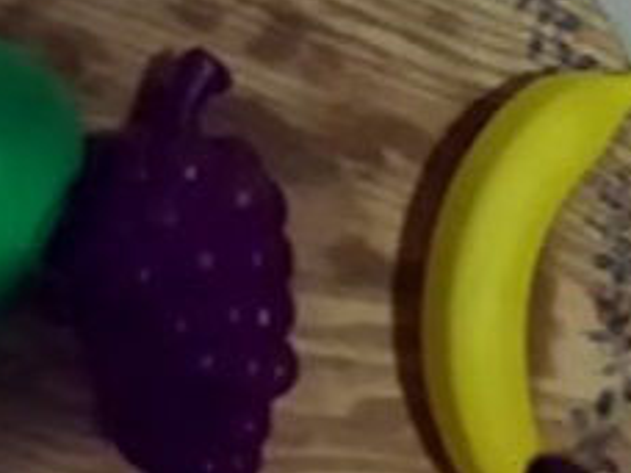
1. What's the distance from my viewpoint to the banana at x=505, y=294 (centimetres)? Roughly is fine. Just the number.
32
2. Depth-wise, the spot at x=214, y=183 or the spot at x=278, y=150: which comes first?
spot at x=214, y=183
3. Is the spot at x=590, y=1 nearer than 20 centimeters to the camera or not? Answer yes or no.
no
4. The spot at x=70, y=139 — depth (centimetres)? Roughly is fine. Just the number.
28
